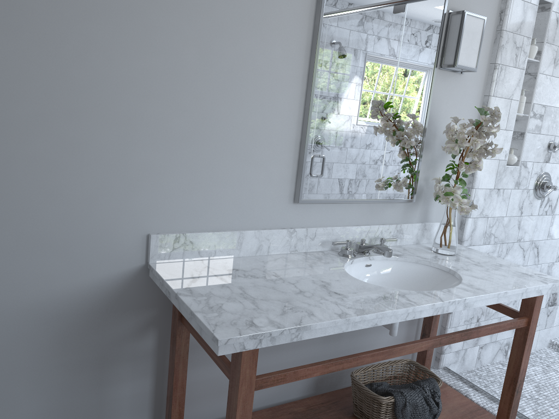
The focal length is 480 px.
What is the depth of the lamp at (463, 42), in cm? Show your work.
Endpoints: (468, 11), (456, 71)
Real span ~ 29.1 cm
Apparent span = sqrt((468 - 456)**2 + (71 - 11)**2) = 61 px
Distance from the camera = focal length * real span / apparent span = 480 * 29.1 / 61 = 229.0 cm
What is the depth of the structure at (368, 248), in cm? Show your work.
Endpoints: (332, 242), (392, 241)
Real span ~ 26.9 cm
Apparent span = sqrt((392 - 332)**2 + (242 - 241)**2) = 60 px
Distance from the camera = focal length * real span / apparent span = 480 * 26.9 / 60 = 215.2 cm
